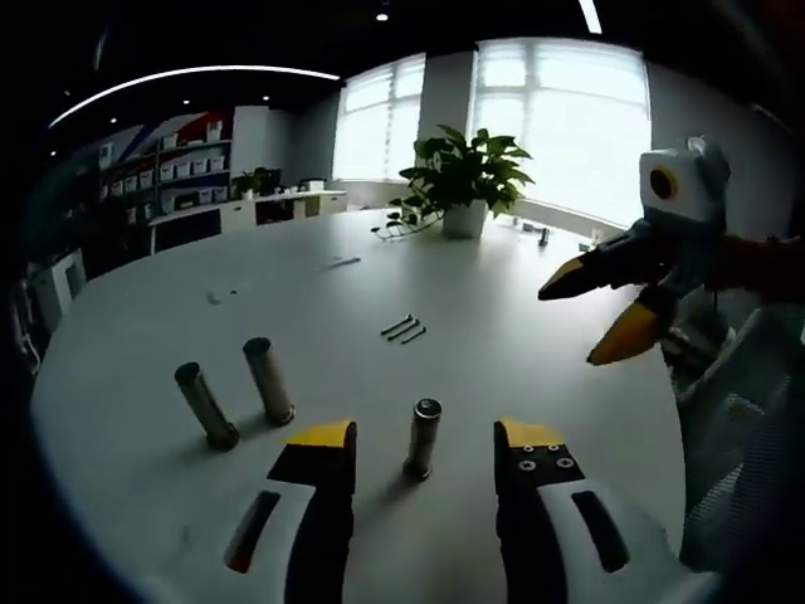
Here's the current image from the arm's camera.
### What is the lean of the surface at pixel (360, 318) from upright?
90°

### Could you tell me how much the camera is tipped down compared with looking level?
26°

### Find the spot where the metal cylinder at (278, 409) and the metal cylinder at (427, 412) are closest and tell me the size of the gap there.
8.8 cm

